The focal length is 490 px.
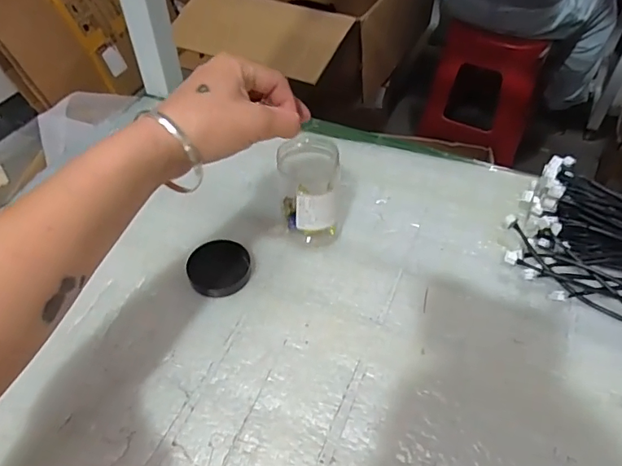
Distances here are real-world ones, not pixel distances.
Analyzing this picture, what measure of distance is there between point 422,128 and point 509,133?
286 mm

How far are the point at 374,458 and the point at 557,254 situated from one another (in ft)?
0.838

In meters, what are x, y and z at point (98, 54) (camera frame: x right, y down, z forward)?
(-0.840, -0.704, 1.927)

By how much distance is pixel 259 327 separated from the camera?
0.426 m

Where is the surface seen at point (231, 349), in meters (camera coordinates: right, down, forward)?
(-0.067, 0.099, 0.411)

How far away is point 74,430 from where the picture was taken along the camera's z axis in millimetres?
364

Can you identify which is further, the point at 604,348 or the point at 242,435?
the point at 604,348

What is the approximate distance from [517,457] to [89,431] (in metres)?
0.315

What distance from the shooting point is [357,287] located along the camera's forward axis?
453mm

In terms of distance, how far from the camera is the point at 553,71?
69.06 inches

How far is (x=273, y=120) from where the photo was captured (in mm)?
320

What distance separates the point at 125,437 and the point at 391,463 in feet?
0.643

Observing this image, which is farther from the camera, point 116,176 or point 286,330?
point 286,330

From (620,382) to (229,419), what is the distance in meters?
0.310

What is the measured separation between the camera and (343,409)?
375 mm

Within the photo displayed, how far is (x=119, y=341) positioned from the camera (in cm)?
41.9

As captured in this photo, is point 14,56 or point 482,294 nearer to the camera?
point 482,294

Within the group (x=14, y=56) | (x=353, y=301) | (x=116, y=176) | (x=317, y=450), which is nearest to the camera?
(x=116, y=176)

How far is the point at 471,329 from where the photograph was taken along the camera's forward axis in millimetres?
421

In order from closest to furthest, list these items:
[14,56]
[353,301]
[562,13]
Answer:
[353,301], [562,13], [14,56]

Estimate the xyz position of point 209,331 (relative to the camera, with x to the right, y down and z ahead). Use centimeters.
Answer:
(-8.8, 8.5, 42.4)

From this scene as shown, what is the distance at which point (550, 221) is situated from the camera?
46.1 centimetres

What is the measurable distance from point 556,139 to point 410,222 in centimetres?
171.3
